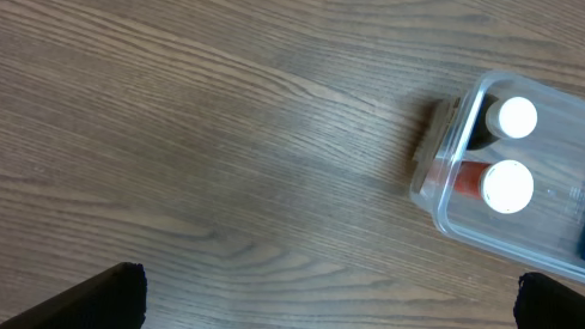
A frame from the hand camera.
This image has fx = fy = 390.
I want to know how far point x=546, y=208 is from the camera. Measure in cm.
38.5 cm

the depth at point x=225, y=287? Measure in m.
0.378 m

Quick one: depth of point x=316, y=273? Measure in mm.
381 mm

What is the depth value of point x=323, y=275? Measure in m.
0.381 m

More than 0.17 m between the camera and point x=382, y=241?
Yes

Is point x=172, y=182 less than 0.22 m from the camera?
No

